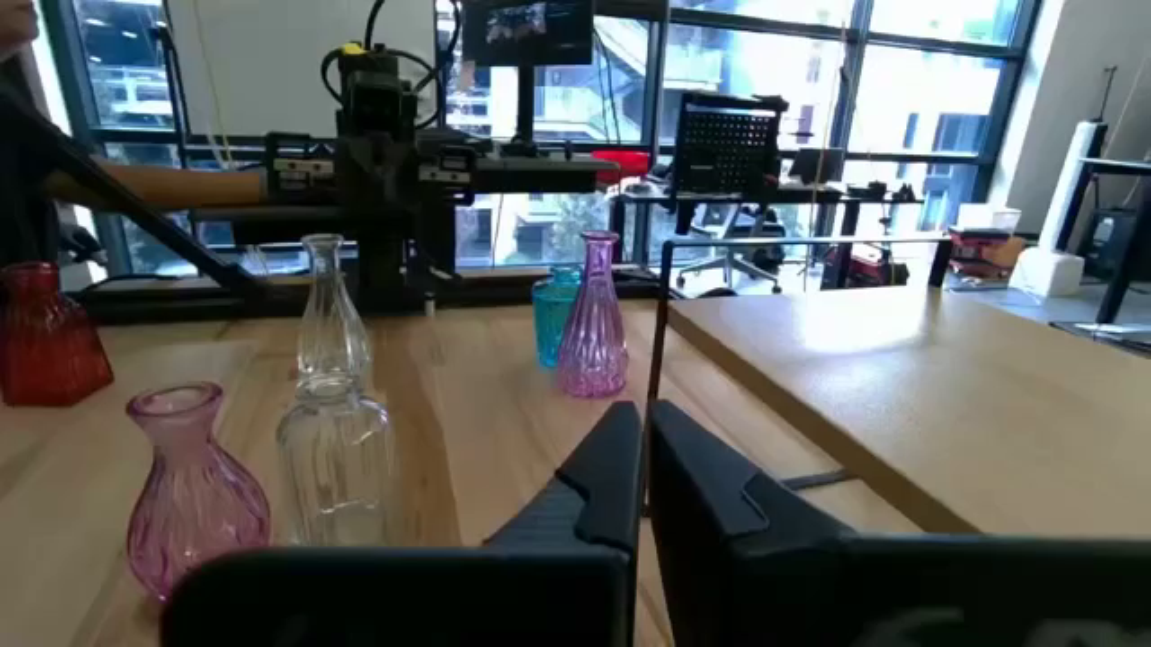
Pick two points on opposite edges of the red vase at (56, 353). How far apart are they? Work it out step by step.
True span ≈ 11.3 cm
Edges: (56, 268), (56, 405)
Span in pixels = 405 - 268 = 137 px
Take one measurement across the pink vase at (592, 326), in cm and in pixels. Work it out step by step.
True span ≈ 14.7 cm
Edges: (592, 232), (592, 396)
Span in pixels = 396 - 232 = 164 px
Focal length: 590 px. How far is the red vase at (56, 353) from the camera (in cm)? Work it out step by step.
Distance = focal length * true span / span in pixels = 590 * 11.3 / 137 = 48.7 cm
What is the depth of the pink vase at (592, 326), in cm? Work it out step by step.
Distance = focal length * true span / span in pixels = 590 * 14.7 / 164 = 52.9 cm
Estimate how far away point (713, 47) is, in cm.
367.4
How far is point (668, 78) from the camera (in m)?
3.67
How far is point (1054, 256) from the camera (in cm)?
407.6
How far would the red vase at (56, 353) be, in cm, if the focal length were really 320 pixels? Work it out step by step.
Distance = focal length * true span / span in pixels = 320 * 11.3 / 137 = 26.4 cm
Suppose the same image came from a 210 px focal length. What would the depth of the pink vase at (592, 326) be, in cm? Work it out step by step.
Distance = focal length * true span / span in pixels = 210 * 14.7 / 164 = 18.8 cm
